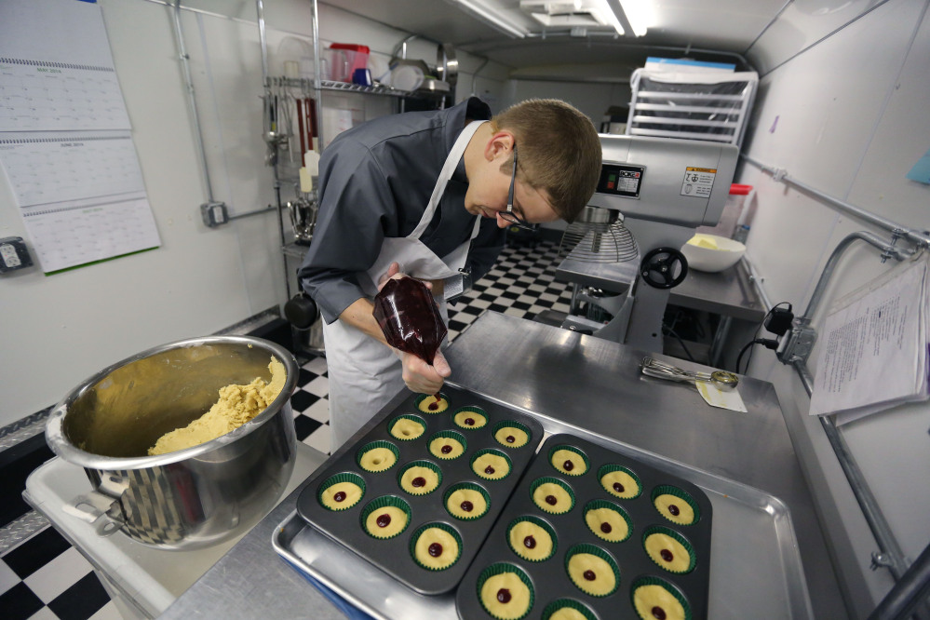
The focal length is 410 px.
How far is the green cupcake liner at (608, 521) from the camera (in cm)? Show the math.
Endpoints: (584, 521), (631, 521)
True size ~ 9.6 cm
Size in the image = 631 - 584 = 47 px
Depth = focal length * true size / size in the image = 410 * 9.6 / 47 = 83.7 cm
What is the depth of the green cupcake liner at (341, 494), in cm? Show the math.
Endpoints: (318, 492), (364, 492)
True size ~ 9.4 cm
Size in the image = 364 - 318 = 46 px
Depth = focal length * true size / size in the image = 410 * 9.4 / 46 = 83.8 cm
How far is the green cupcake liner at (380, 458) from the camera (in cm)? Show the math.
Endpoints: (356, 458), (398, 458)
True size ~ 9.4 cm
Size in the image = 398 - 356 = 42 px
Depth = focal length * true size / size in the image = 410 * 9.4 / 42 = 91.8 cm
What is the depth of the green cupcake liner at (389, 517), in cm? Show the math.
Endpoints: (361, 517), (410, 517)
True size ~ 9.8 cm
Size in the image = 410 - 361 = 49 px
Depth = focal length * true size / size in the image = 410 * 9.8 / 49 = 82.0 cm
